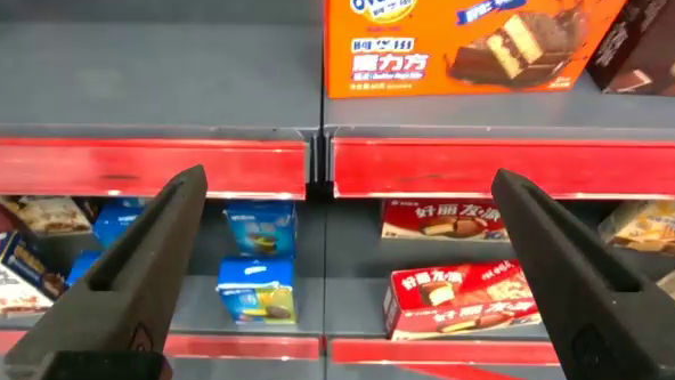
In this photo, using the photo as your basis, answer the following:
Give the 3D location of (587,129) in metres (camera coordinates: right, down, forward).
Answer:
(0.163, -0.039, 0.246)

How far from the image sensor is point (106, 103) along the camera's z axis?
26.1cm

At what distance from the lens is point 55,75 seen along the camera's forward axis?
281 millimetres

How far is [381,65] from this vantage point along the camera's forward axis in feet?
0.811

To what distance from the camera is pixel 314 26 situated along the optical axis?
33.0 centimetres

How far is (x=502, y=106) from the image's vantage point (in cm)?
26.1

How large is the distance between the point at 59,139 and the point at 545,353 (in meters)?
0.646

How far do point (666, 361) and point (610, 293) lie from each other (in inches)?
0.59

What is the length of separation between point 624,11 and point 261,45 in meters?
0.259

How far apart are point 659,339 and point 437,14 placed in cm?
20.3

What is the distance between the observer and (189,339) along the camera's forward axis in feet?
1.841

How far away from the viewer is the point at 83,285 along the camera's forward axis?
0.073 meters

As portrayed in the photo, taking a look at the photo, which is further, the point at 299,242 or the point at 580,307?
the point at 299,242

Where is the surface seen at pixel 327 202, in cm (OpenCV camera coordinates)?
(-1.9, 2.4, 69.8)

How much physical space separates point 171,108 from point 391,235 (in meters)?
0.472

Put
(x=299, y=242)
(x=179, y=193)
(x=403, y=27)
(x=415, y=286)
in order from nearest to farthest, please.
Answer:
(x=179, y=193), (x=403, y=27), (x=415, y=286), (x=299, y=242)

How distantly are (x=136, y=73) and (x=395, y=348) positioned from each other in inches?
19.50

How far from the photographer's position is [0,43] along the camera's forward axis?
0.309 meters

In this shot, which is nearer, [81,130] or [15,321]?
[81,130]

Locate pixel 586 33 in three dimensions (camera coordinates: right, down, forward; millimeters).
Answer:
(157, -99, 239)

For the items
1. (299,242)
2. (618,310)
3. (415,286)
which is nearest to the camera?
(618,310)

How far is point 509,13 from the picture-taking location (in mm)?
226

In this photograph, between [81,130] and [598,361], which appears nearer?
[598,361]
